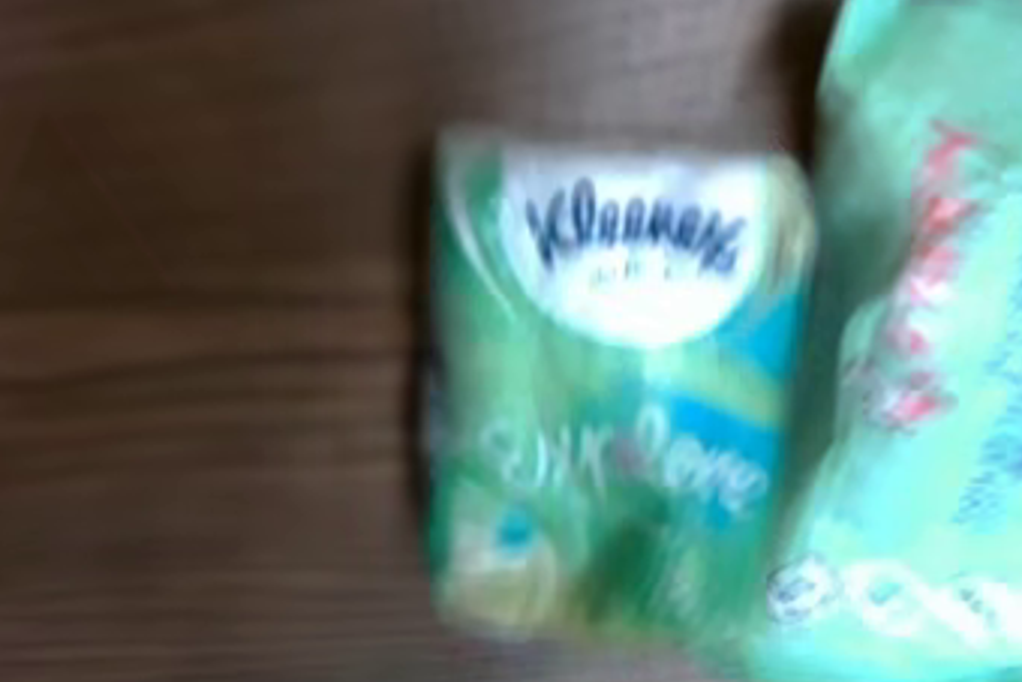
How much distance separates the camera from the green wipes pack at [617, 253] (cm)? Answer: 12.9 centimetres
How long is the green wipes pack at [617, 253] in actual size (cm)? Answer: 7.2 centimetres
Grasp planning: width of the green wipes pack at [617, 253] (cm)? Answer: 4.9 centimetres
